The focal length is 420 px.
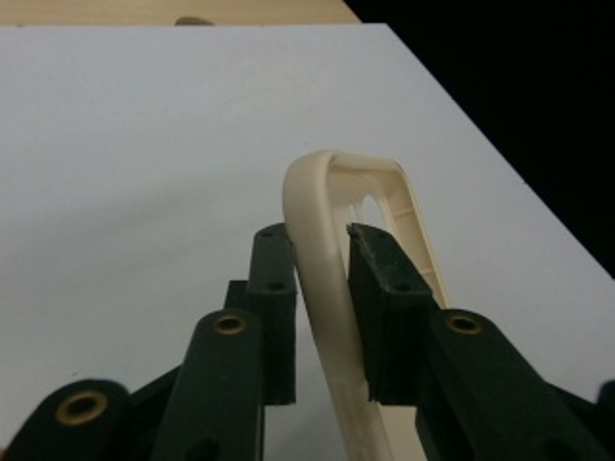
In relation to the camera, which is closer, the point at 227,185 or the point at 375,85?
the point at 227,185

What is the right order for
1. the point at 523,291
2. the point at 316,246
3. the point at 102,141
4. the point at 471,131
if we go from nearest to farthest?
1. the point at 316,246
2. the point at 102,141
3. the point at 523,291
4. the point at 471,131

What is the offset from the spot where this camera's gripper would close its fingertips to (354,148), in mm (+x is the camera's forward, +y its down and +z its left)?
(237, -76, -35)

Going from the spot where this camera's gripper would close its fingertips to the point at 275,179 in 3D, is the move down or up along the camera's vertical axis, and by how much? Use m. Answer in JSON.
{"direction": "up", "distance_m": 0.043}

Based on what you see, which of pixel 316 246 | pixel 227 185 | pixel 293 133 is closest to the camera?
pixel 316 246

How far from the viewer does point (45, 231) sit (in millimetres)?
198

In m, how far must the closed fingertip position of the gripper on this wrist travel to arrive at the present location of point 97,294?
0.134

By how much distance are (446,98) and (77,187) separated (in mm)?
399

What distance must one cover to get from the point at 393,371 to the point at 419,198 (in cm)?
29.1

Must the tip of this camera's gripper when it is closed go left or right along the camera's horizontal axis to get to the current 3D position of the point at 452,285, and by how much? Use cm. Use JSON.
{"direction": "right", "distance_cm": 10.5}

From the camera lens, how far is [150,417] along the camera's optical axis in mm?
64

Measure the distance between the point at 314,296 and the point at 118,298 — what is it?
0.457 ft

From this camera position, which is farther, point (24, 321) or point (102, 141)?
point (102, 141)

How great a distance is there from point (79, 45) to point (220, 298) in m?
0.198

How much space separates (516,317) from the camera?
1.093 feet

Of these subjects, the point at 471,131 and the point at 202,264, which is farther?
the point at 471,131

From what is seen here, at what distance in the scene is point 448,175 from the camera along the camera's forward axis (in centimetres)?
39.4

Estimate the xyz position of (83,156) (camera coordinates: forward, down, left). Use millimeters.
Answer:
(229, -42, 127)

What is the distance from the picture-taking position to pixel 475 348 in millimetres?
66

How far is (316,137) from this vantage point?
335 millimetres

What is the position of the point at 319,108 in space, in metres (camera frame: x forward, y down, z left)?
(0.357, -0.104, -0.010)

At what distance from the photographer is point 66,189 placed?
21.4 centimetres

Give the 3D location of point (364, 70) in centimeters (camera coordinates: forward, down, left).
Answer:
(42.5, -16.3, -5.7)

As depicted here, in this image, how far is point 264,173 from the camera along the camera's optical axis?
11.35 inches

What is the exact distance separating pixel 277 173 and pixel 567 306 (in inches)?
11.00

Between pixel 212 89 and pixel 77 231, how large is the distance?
0.154m

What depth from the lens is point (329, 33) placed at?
0.433 m
